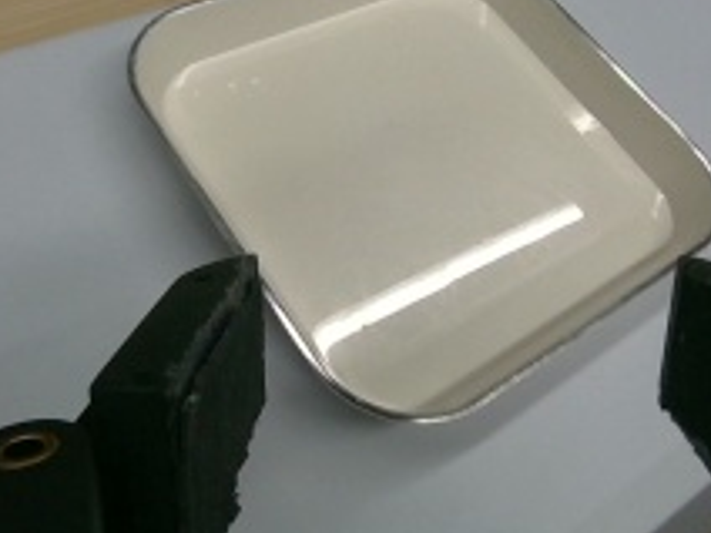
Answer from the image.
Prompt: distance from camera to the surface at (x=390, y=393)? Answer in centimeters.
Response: 20.5 centimeters

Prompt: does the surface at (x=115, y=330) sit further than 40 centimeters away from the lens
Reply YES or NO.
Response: NO

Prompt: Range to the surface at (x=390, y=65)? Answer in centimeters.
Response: 26.3 centimeters

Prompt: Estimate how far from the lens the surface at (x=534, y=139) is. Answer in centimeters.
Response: 25.8 centimeters

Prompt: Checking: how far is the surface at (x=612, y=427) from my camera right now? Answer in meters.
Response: 0.210 meters

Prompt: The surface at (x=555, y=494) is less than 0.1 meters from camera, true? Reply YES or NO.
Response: NO

